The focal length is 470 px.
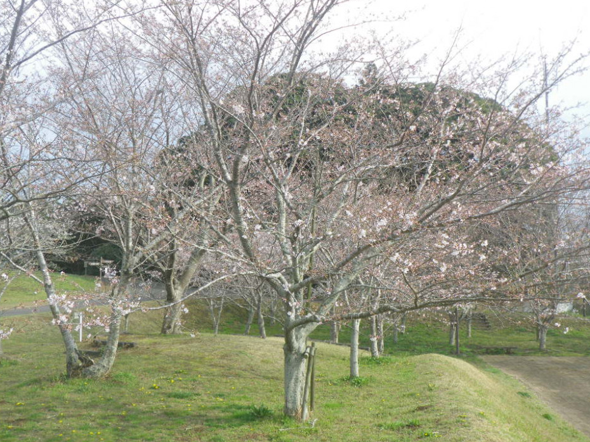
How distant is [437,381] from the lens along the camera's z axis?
11518mm

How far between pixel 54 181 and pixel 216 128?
5044 mm

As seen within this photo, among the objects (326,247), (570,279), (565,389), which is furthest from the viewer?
(565,389)

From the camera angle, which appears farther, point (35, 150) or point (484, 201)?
point (35, 150)

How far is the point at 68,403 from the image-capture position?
935 cm

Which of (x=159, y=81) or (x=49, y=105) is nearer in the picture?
(x=49, y=105)

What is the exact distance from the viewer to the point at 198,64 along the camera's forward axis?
6694 millimetres

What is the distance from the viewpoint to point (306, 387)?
324 inches

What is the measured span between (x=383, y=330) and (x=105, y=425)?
1129cm

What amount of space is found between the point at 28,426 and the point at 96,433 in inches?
51.3

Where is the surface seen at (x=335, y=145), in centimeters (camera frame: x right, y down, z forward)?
(83, -154, 962)

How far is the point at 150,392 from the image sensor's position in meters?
10.3

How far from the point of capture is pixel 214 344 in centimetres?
1528

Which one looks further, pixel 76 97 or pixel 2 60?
pixel 76 97

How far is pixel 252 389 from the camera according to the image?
35.6 ft

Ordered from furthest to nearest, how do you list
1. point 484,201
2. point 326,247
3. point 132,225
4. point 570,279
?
point 132,225
point 326,247
point 484,201
point 570,279

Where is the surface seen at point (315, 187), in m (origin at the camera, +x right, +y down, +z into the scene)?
(0.36, -0.58, 8.21)

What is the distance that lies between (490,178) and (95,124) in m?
8.10

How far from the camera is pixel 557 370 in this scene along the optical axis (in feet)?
63.3

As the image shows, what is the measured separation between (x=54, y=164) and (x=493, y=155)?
7.93 metres

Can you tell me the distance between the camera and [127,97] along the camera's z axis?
11306 millimetres

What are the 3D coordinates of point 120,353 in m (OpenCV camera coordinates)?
(-5.10, 3.88, 13.89)

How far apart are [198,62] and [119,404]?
22.3 feet
